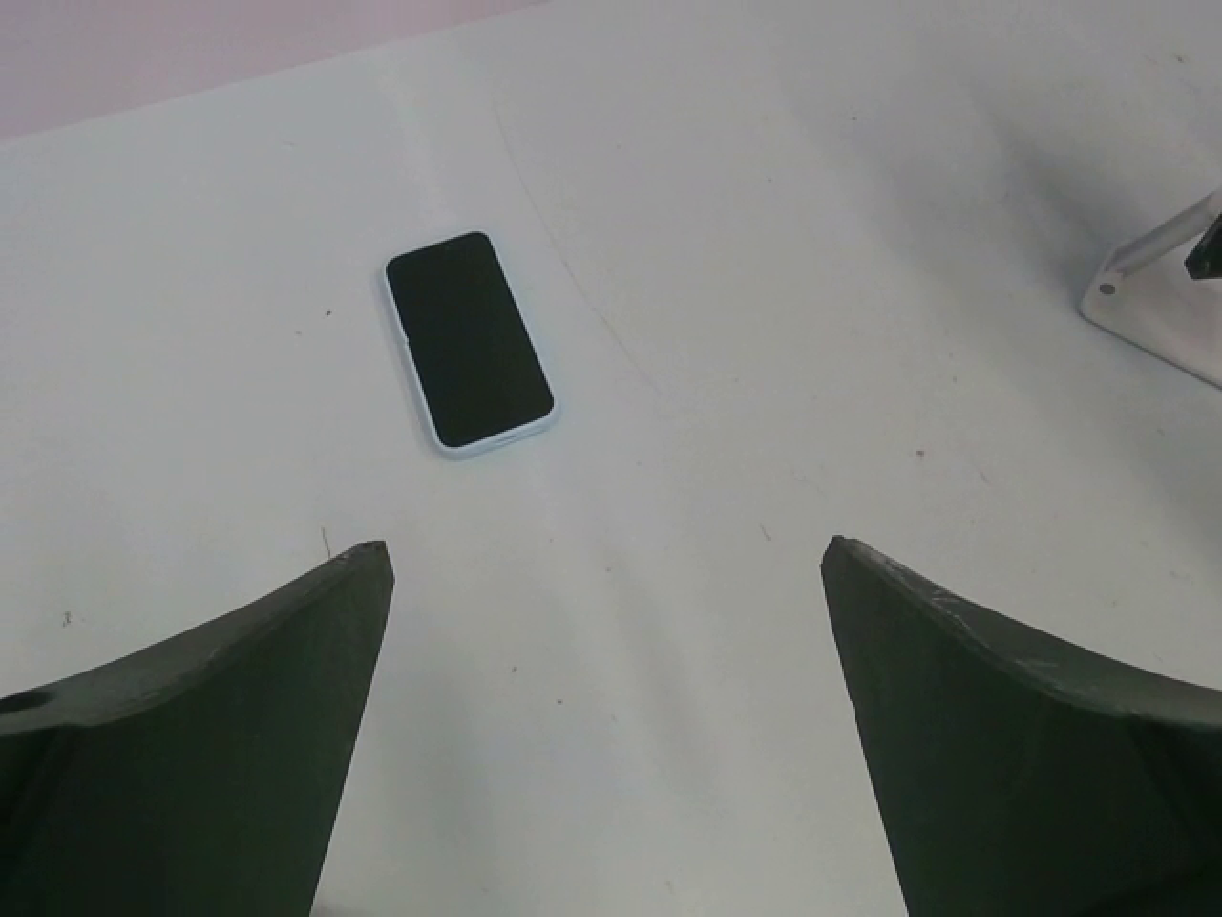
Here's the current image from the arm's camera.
Looking through the camera, how would the phone at column 472, row 358 have to move, left/right, up/down and forward/back, to end up at the white stand at column 1142, row 297?
[A] left: 16.7 in; up: 1.7 in; forward: 1.2 in
[B] left: 16.7 in; down: 1.7 in; forward: 1.2 in
[C] right: 16.7 in; up: 1.7 in; forward: 1.2 in
[D] right: 16.7 in; down: 1.7 in; forward: 1.2 in
[C]
is the phone less than 2 in across
[A] No
[B] Yes
[A]
